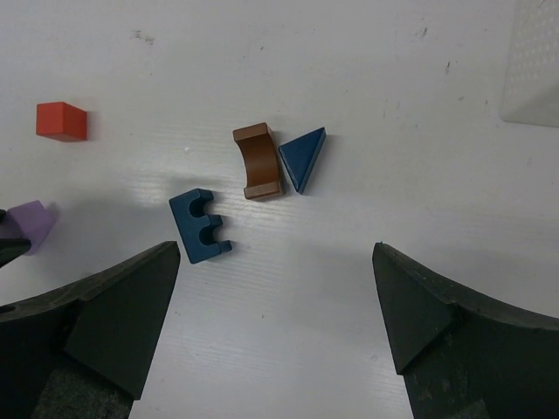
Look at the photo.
Question: To reach the pale purple block @ (30, 222), which vertical direction in the picture must the blue triangle travel?
A) down B) up
Answer: A

Question: Tell me: right or left, which direction moves the gripper away from the pale purple block @ (30, 222)?
A) left B) right
Answer: B

Question: Getting the blue triangle to the pale purple block @ (30, 222) means moving it which way on screen, right or left?
A) right B) left
Answer: B

